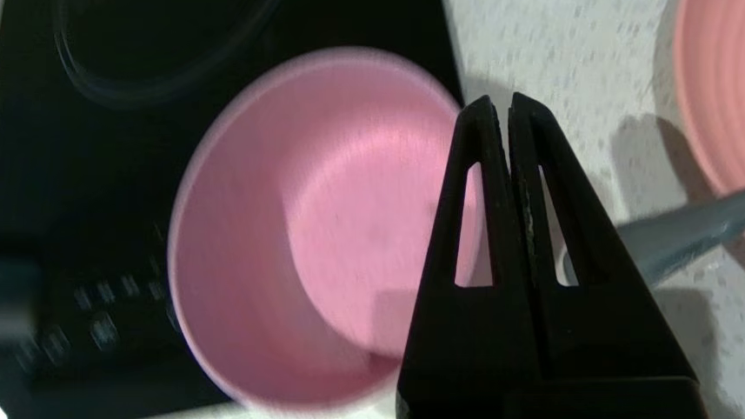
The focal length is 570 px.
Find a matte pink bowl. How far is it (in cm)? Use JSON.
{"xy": [312, 181], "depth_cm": 23.5}
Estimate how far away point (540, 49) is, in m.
0.231
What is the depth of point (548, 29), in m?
0.232
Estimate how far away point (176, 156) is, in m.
0.284
